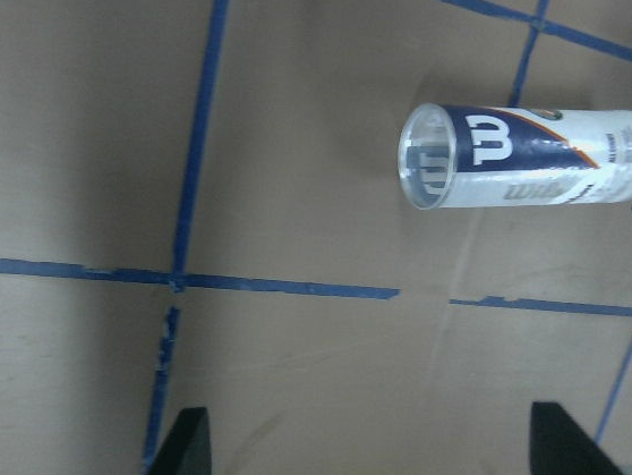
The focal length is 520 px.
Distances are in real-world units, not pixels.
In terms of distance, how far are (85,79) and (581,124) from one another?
34.7 centimetres

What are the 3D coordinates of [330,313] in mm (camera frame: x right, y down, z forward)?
(12, 63, 436)

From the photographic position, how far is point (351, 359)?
45.7 cm

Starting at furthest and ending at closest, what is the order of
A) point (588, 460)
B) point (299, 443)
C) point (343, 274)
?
point (299, 443)
point (343, 274)
point (588, 460)

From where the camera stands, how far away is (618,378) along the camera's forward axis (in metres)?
0.573

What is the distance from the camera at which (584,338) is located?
0.537 meters

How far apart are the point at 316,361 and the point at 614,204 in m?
0.320

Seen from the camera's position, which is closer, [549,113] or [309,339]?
[549,113]

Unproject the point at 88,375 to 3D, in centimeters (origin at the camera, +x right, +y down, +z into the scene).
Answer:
(-16.7, 10.2, 39.1)

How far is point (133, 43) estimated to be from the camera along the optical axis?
1.092 feet

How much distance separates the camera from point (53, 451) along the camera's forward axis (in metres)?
0.400

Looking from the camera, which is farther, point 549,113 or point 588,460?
point 549,113

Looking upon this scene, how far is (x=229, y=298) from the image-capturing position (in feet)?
1.331

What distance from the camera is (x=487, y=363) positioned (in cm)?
50.6

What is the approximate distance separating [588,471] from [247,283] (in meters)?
0.315

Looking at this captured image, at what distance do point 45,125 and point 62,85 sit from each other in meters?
0.027

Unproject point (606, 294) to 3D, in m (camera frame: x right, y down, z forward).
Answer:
(0.295, 0.058, 0.527)

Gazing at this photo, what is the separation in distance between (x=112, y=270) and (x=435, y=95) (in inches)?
10.79

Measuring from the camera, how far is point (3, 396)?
1.233 ft

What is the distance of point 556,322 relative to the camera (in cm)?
51.8

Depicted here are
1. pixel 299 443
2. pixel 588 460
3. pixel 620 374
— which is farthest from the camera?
pixel 620 374

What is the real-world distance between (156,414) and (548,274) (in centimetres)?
37.0
